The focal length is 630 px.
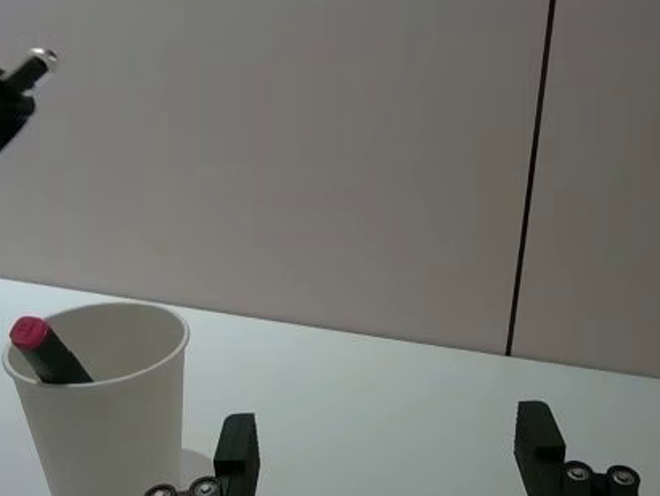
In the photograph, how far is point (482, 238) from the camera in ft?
1.643

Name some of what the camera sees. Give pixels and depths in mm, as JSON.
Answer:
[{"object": "dark marker", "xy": [45, 345], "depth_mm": 278}]

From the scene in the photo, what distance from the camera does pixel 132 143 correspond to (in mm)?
565

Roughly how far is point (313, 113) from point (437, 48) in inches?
4.34

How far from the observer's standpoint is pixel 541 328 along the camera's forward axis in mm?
513

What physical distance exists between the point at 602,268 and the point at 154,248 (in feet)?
1.292

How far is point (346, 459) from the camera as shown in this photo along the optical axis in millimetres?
413

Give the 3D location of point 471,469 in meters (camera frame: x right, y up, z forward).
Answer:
(0.091, -0.142, 0.402)

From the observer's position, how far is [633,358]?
0.499m

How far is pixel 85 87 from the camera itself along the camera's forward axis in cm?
55.8

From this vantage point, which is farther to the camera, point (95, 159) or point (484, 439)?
point (95, 159)

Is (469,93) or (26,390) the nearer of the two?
(26,390)

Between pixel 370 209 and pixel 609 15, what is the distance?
227 millimetres

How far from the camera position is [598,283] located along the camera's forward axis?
19.11 inches

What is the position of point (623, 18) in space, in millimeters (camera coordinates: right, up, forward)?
(197, 154, 408)

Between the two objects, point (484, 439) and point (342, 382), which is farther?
point (342, 382)

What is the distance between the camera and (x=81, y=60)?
549mm

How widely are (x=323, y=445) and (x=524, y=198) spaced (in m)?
0.236
